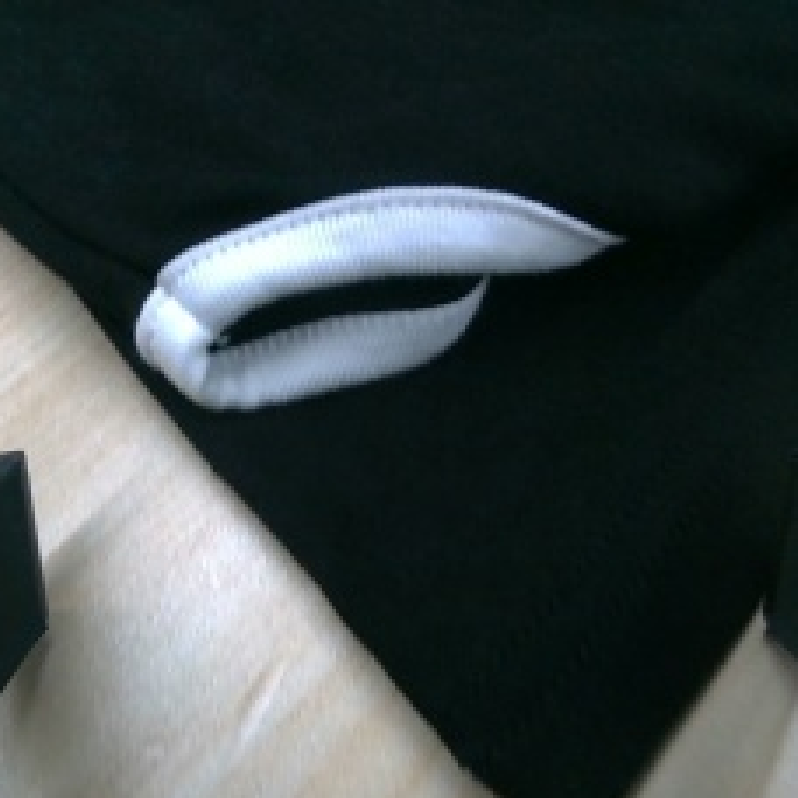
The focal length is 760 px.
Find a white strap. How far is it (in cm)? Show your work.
Pixel: (397, 232)
Endpoints: (350, 197), (399, 368)
Span in pixels = √((399 − 350)² + (368 − 197)²) = 178 px
Actual span ≈ 2.4 cm
Depth = focal length × actual span ÷ span in pixels = 760 × 2.4 ÷ 178 = 10.2 cm
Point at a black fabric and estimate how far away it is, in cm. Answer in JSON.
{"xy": [519, 498], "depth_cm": 11.2}
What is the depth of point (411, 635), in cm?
10.3
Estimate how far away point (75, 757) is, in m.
0.095
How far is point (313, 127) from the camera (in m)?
0.122
